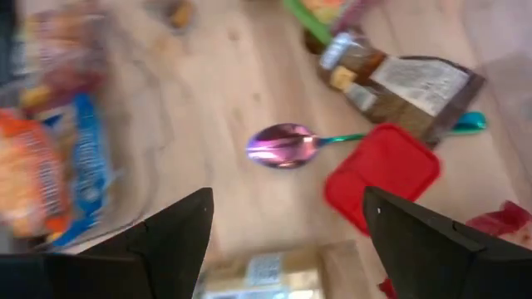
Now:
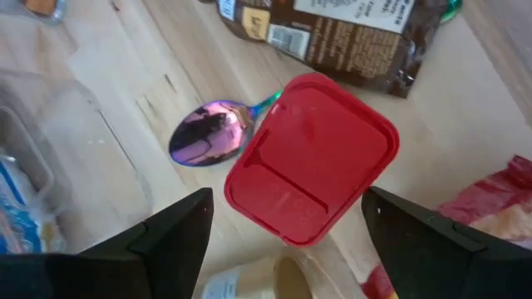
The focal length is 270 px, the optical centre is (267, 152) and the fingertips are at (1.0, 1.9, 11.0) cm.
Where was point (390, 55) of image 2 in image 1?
[424, 128]
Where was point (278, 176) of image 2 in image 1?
[363, 181]
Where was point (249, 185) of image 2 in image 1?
[343, 185]
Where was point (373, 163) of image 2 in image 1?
[422, 179]
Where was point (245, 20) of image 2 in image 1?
[336, 73]
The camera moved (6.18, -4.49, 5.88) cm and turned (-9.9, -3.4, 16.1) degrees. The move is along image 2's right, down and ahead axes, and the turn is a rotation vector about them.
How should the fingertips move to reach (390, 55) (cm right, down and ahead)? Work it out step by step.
Match in image 1: (424, 128)
Lens distortion: small
Without the rotation = (424, 128) rotated by (9.9, 3.4, -16.1) degrees = (433, 29)
Parallax in x = 433 - 390 = 43 px
Pixels from centre = 433 - 267 = 166 px
Depth = (focal length * move right - pixels from centre * move ahead) / parallax = (270 * 6.18 - 166 * 5.88) / 43 = (1668.6 - 976.08) / 43 = 692.52 / 43 = 16.1 cm
Right of the camera = (x - centre x) * depth / focal length = (390 - 267) * 16.1 / 270 = 7.3 cm
Down from the camera = (y - centre y) * depth / focal length = (55 - 152) * 16.1 / 270 = -5.8 cm
Offset = (right, down, depth) - fingertips = (7.3, -5.8, 16.1) - (1.0, 1.9, 11.0) = (6.3, -7.7, 5.1) cm
Between the fingers? no
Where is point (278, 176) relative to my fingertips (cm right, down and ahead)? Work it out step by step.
Match in image 1: (363, 181)
Lens distortion: small
Without the rotation = (363, 181) rotated by (9.9, 3.4, -16.1) degrees = (380, 104)
Parallax in x = 380 - 278 = 102 px
Pixels from centre = 380 - 267 = 113 px
Depth = (focal length * move right - pixels from centre * move ahead) / parallax = (270 * 6.18 - 113 * 5.88) / 102 = (1668.6 - 664.44) / 102 = 1004.16 / 102 = 9.8 cm
Right of the camera = (x - centre x) * depth / focal length = (278 - 267) * 9.8 / 270 = 0.4 cm
Down from the camera = (y - centre y) * depth / focal length = (176 - 152) * 9.8 / 270 = 0.9 cm
Offset = (right, down, depth) - fingertips = (0.4, 0.9, 9.8) - (1.0, 1.9, 11.0) = (-0.6, -1.0, -1.2) cm
Between the fingers? maybe
